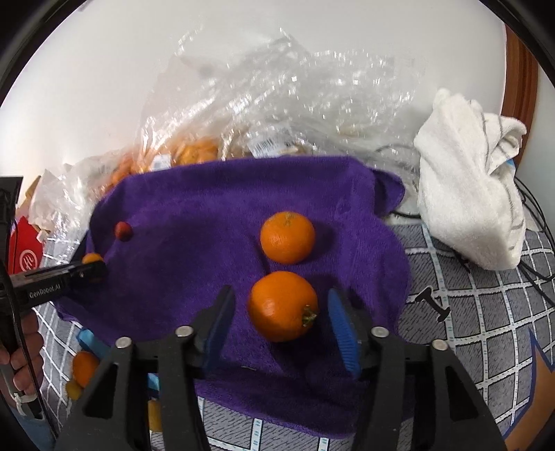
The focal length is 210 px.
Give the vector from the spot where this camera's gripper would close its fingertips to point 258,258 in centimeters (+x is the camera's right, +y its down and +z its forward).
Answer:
(-2.0, -1.9, 4.1)

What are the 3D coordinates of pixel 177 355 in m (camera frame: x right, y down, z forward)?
(-0.036, 0.041, 0.059)

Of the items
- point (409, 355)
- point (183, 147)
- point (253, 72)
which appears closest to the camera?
point (409, 355)

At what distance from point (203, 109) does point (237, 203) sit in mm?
181

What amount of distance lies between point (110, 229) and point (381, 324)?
0.32 metres

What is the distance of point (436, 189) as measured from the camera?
0.15 meters

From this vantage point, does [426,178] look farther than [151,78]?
No

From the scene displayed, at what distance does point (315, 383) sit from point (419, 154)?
9.36 inches

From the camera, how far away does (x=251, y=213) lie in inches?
8.13

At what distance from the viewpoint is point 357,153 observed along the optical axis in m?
0.23

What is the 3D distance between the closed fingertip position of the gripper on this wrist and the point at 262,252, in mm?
52

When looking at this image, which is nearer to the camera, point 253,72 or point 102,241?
point 102,241

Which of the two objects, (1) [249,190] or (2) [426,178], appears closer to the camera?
(2) [426,178]

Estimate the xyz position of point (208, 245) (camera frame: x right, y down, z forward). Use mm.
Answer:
(-67, 8, 188)

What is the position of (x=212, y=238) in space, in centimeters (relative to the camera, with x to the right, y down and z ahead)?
(-6.5, 0.2, 19.3)

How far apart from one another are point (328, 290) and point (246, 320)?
0.06 meters

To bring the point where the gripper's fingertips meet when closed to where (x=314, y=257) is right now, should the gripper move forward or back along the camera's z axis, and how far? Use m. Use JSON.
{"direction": "forward", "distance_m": 0.035}

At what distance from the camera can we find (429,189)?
0.15 metres

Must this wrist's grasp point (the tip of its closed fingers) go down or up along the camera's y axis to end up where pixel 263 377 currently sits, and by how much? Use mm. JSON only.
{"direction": "down", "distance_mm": 49}

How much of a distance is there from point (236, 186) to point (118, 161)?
0.28 m

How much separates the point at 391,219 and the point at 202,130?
0.935ft

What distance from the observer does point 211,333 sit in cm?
7.4

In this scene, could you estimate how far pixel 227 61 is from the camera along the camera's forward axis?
230 mm

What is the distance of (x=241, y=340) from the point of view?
0.13 m

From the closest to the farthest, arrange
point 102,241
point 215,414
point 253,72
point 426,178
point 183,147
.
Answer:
point 215,414 < point 426,178 < point 102,241 < point 253,72 < point 183,147

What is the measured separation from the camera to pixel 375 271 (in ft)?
0.38

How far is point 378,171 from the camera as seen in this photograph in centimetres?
18.4
